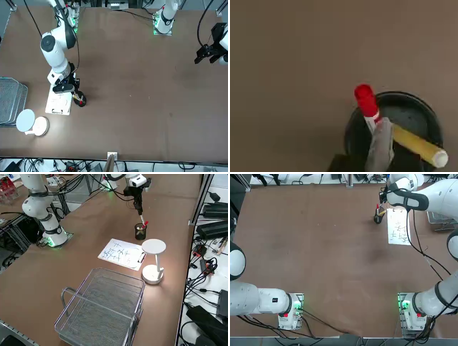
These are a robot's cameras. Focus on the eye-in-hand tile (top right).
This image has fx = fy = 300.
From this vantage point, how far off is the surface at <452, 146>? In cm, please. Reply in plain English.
34.8 centimeters from the camera.
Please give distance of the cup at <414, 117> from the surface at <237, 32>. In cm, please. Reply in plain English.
25.4 centimeters
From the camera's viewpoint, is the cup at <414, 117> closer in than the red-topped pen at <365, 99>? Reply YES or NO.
NO
